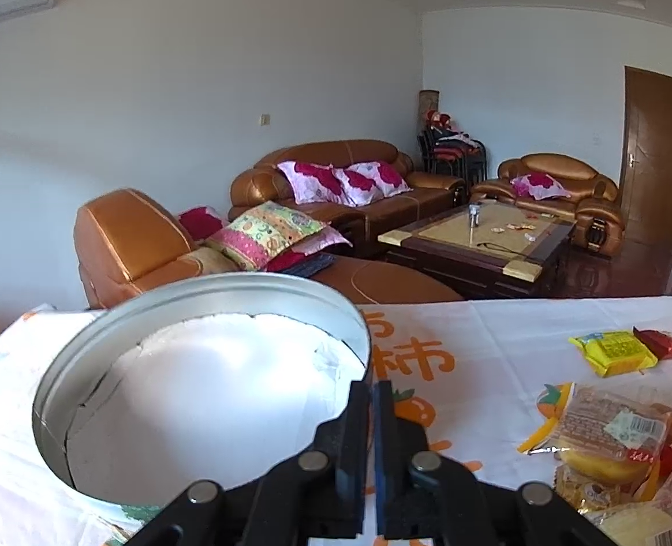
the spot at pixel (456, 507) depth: 57 mm
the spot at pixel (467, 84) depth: 3738 mm
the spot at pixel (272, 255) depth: 1280 mm
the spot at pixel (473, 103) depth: 3773 mm
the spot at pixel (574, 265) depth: 2483 mm
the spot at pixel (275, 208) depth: 1478 mm
